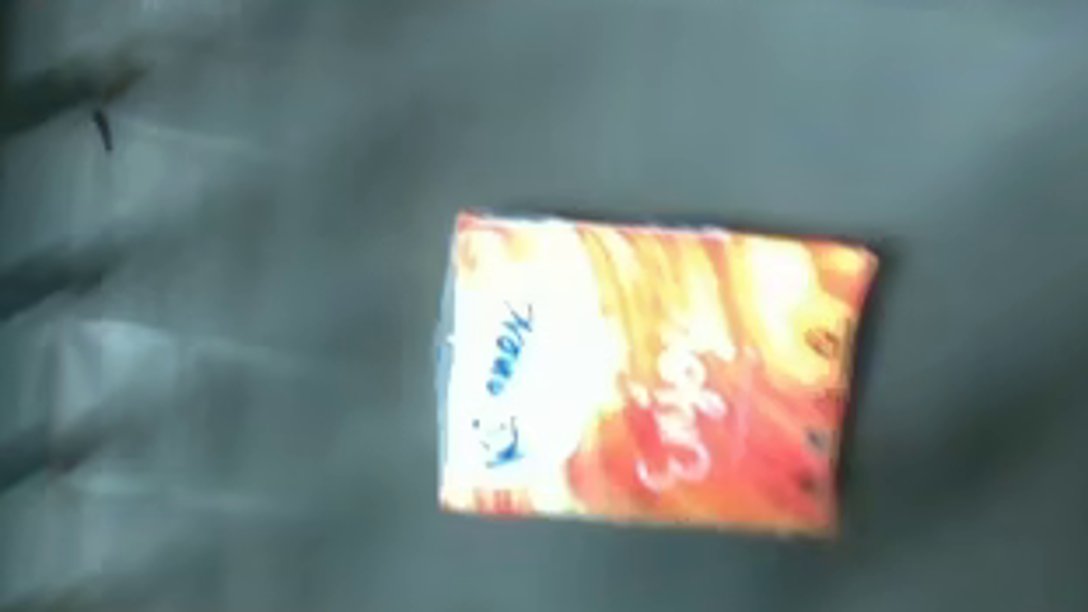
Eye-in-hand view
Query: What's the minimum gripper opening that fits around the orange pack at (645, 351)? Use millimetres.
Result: 71 millimetres
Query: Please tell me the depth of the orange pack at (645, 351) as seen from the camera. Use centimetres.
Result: 19.7 centimetres
